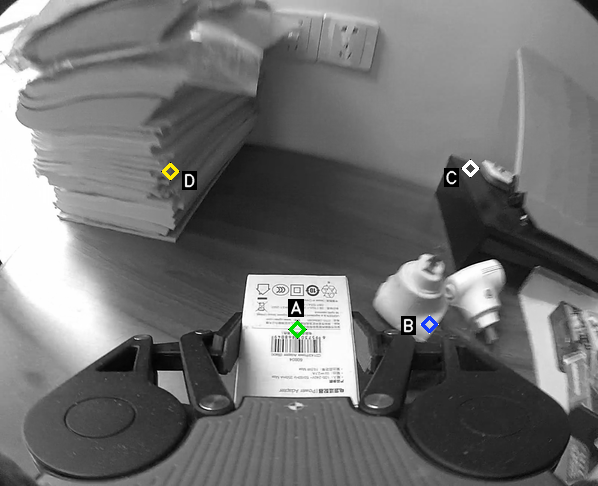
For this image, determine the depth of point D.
21.6cm.
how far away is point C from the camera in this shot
35.3cm.
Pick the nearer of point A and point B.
Point A.
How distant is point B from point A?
12.6cm.
